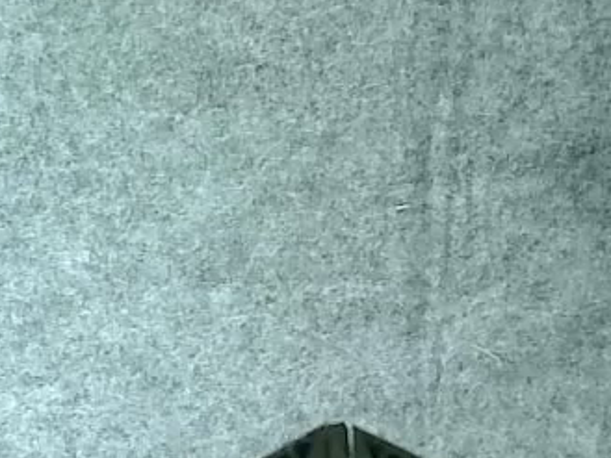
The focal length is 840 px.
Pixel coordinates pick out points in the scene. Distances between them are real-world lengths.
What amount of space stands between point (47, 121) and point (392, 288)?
12.3 cm

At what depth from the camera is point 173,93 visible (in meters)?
0.264

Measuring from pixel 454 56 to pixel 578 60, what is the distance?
3.4cm

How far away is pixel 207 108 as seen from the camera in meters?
0.260

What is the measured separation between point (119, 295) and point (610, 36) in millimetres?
163

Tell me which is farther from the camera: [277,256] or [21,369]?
[21,369]

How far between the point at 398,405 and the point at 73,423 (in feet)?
0.350

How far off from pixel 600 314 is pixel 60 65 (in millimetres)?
181

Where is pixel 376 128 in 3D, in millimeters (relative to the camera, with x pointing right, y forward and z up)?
(20, 241, 28)

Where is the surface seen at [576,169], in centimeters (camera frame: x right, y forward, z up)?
(7.3, 22.1, 1.6)

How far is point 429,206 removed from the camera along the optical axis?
0.235m

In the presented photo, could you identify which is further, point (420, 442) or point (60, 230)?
point (60, 230)

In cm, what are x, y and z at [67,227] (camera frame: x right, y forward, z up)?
(-7.4, 27.5, 0.0)

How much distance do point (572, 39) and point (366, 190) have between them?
6.9 cm

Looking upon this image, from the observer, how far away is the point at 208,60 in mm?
260

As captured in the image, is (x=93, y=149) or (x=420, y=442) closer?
(x=420, y=442)

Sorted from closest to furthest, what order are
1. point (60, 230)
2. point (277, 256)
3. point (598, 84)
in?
point (598, 84) → point (277, 256) → point (60, 230)

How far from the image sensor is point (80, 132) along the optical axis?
0.274 meters

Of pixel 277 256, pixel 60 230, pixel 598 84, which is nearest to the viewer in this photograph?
pixel 598 84

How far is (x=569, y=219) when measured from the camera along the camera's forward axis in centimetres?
22.1

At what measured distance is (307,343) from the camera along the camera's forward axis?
245mm

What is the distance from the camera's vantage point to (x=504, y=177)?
0.747 ft

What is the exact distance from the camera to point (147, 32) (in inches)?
10.51
